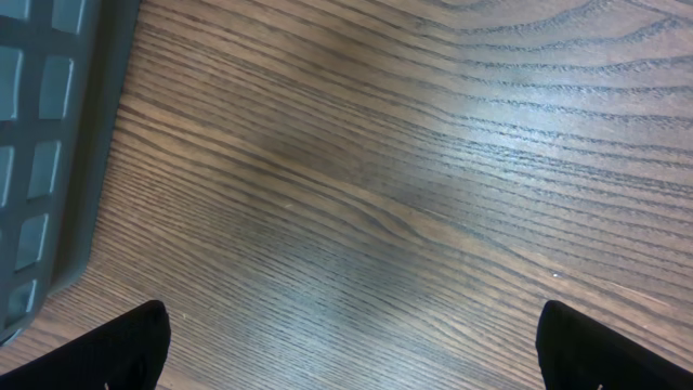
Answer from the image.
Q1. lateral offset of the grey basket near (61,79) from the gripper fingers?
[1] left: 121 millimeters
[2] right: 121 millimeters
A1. [1]

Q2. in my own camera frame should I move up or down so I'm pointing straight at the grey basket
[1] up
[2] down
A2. [1]

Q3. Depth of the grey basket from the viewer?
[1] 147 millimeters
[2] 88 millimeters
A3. [1]

